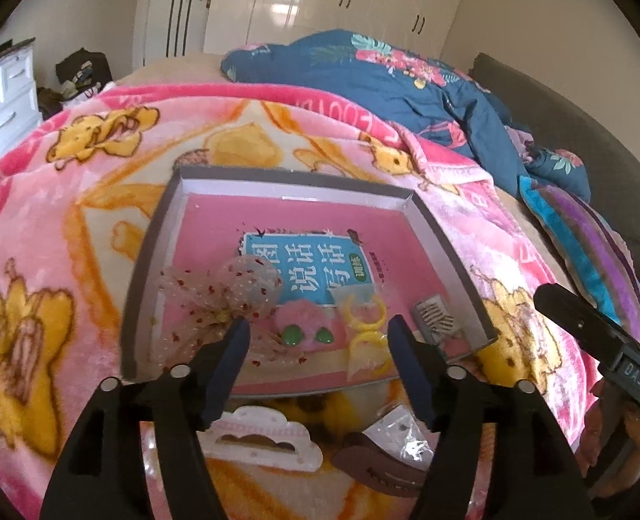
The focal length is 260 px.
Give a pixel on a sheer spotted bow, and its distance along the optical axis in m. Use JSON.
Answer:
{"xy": [216, 296], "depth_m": 0.169}

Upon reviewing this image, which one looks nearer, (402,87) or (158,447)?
(158,447)

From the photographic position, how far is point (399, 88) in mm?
454

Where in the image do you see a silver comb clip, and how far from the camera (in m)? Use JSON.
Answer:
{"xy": [434, 318], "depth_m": 0.221}

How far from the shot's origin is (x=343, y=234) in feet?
0.942

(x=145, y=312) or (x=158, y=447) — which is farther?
(x=145, y=312)

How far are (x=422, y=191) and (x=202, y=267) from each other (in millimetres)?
352

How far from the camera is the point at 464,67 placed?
176.2cm

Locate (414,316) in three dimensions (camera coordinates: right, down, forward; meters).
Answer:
(0.091, 0.055, 0.235)

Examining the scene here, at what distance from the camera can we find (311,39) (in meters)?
0.505

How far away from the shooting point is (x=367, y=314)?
0.209 m

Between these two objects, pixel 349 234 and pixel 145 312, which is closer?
pixel 145 312

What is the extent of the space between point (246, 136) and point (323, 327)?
34.2cm

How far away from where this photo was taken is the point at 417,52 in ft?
6.399

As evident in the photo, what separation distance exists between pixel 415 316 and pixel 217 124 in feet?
1.415

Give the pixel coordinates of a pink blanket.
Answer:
(56, 225)

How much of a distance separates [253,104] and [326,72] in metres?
0.183

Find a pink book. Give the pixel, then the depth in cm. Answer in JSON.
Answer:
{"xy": [301, 225], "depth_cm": 28.0}

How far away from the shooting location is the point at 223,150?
0.338m

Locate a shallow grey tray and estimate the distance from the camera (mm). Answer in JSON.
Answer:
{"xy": [147, 258], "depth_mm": 172}

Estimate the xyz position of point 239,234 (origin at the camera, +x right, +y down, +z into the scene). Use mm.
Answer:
(-80, -25, 249)

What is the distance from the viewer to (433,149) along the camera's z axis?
1.561 feet
